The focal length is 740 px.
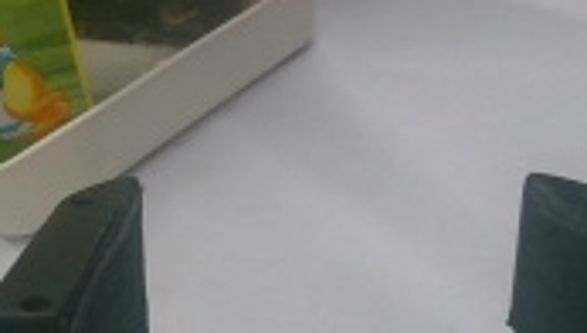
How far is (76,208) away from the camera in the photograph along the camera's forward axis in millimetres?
94

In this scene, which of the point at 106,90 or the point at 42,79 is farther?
the point at 106,90

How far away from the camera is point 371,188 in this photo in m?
0.34

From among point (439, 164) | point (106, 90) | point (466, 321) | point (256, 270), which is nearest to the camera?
point (466, 321)

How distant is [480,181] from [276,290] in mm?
105

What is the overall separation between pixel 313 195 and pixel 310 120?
0.177ft

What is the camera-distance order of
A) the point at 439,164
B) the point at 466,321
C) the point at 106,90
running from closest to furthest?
the point at 466,321 → the point at 439,164 → the point at 106,90

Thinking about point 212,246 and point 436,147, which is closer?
point 212,246

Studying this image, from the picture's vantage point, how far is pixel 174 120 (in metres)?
0.37

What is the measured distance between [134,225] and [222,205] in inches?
9.70

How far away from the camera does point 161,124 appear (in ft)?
1.18

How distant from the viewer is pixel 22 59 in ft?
1.00

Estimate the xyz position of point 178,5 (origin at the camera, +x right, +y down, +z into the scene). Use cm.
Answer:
(-5.8, -8.1, 36.9)

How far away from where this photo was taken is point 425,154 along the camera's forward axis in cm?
35.0

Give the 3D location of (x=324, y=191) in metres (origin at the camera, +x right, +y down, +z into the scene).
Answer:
(0.014, 0.012, 0.340)

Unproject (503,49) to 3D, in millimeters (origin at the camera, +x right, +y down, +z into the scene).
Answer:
(114, -63, 404)

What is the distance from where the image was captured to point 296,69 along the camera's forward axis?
1.353 feet

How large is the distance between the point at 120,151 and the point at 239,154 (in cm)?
5.8

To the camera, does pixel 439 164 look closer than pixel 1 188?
No

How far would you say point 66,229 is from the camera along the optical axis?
3.44 inches

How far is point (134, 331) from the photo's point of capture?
93 millimetres

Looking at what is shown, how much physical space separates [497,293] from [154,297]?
0.453 ft

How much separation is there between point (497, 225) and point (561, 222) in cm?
23.1
